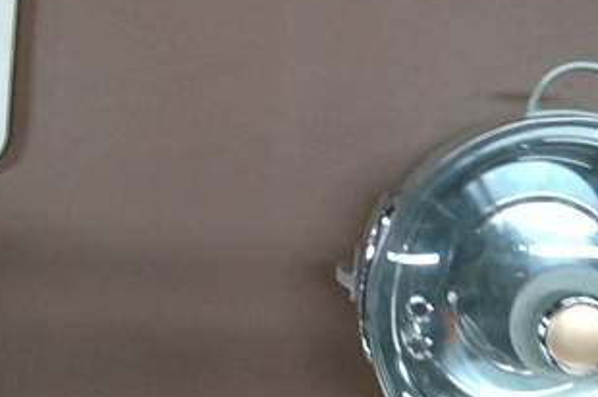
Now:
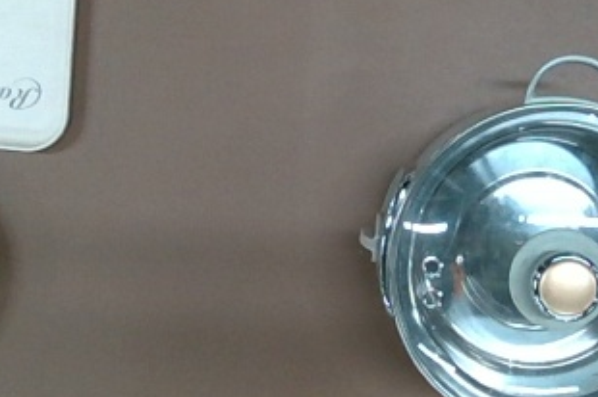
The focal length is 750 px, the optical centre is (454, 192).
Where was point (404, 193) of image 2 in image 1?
[387, 221]
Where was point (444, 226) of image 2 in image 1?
[434, 258]
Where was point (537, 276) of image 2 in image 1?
[544, 322]
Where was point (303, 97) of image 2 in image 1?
[275, 111]
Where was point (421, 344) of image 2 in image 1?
[407, 395]
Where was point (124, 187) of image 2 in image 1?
[71, 214]
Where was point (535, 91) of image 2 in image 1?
[538, 103]
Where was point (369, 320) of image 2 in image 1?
[348, 364]
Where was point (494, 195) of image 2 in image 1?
[492, 222]
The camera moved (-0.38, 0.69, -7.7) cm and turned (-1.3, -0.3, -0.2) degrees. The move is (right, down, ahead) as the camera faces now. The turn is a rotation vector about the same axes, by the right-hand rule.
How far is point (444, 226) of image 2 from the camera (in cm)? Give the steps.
Same point in image 1: (434, 258)
Lens distortion: small
Without the rotation = (434, 258) rotated by (1.3, 0.3, 0.2) degrees = (438, 241)
Disparity in y = 241 - 226 = 15 px
Pixels from centre = 241 - 192 = 49 px
Depth = (focal length × move down - pixels from centre × move ahead) / disparity = (750 × 0.69 - 49 × (-7.7)) / 15 = (517.5 - (-377.3)) / 15 = 894.8 / 15 = 59.7 cm
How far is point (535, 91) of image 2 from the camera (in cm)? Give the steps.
Same point in image 1: (538, 103)
Lens distortion: small
Without the rotation = (538, 103) rotated by (1.3, 0.3, 0.2) degrees = (543, 86)
Disparity in x = 543 - 535 = 8 px, too small to triangulate
Depth by eye ≈ 65.7 cm
